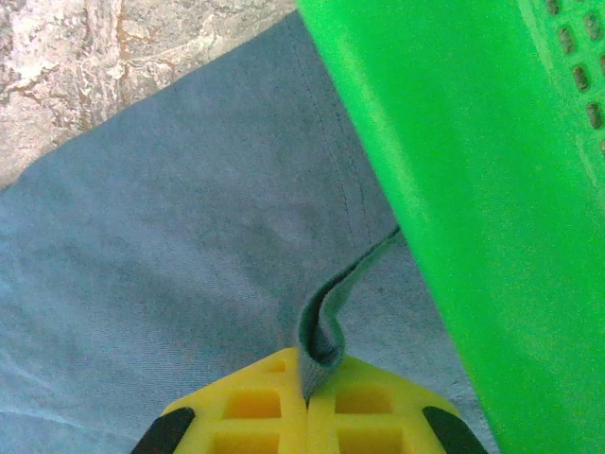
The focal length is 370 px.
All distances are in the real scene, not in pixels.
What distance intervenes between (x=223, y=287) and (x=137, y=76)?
0.099 m

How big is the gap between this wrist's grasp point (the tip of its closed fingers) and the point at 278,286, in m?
0.068

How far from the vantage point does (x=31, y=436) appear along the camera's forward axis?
0.780 ft

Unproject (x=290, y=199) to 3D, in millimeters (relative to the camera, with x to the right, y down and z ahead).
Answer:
(-5, -11, 148)

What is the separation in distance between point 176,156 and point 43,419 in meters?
0.200

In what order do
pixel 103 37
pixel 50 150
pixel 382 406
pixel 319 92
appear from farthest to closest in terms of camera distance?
pixel 50 150 → pixel 103 37 → pixel 319 92 → pixel 382 406

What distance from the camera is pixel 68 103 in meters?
0.174

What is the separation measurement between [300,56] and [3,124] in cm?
16.5

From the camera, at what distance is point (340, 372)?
0.077m

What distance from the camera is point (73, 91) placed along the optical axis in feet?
0.561

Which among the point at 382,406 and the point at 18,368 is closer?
the point at 382,406

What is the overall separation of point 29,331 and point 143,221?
10.5 centimetres

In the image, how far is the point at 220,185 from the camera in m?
0.155

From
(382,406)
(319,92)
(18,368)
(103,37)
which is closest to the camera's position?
(382,406)

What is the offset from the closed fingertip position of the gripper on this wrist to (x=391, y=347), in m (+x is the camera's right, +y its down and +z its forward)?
(0.035, 0.014, 0.058)

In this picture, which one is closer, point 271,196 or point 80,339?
point 271,196

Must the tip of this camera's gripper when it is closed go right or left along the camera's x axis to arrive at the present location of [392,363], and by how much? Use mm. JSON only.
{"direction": "right", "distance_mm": 36}

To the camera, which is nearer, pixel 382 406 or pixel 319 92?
pixel 382 406

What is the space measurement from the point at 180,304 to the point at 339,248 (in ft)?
0.271

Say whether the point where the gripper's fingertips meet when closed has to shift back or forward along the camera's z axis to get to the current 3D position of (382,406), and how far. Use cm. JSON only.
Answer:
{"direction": "back", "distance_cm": 2.3}

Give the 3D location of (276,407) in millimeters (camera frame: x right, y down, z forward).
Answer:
(-5, 35, 71)

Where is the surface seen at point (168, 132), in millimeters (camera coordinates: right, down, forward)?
(-57, -40, 156)

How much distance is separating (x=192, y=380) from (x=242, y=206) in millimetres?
94

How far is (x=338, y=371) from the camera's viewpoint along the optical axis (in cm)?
7.7

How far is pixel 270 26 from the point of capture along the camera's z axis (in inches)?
5.31

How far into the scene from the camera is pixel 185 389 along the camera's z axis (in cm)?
18.5

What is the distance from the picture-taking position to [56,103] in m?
0.176
